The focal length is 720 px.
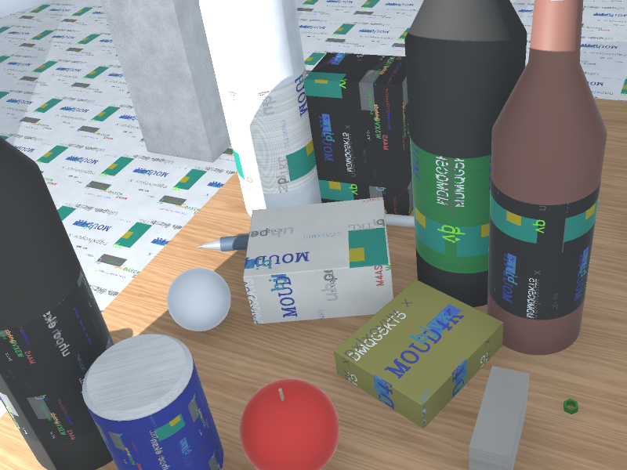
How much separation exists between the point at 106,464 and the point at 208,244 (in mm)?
256

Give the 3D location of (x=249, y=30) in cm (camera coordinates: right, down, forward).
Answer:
(-5.7, -18.1, 64.0)

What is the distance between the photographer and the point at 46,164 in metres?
2.268

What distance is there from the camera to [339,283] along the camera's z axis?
623 millimetres

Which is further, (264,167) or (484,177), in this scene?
(264,167)

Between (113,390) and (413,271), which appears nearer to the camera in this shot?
(113,390)

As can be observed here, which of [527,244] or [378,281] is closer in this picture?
[527,244]

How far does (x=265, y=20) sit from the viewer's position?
639 millimetres

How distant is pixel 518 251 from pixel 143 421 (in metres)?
0.287

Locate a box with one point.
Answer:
(361, 129)

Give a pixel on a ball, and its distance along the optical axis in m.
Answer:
[198, 299], 0.621 m

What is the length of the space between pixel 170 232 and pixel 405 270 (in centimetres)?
129.5

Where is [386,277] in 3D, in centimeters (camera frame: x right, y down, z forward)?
(6.3, 3.6, 61.8)

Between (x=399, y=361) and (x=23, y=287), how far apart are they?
0.279 meters

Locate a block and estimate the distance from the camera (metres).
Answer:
(499, 421), 0.491 metres

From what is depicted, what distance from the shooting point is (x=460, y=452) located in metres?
0.523

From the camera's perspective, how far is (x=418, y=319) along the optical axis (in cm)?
59.3

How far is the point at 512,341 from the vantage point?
1.926 ft

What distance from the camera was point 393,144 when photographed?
2.286 ft

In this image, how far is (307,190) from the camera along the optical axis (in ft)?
2.493
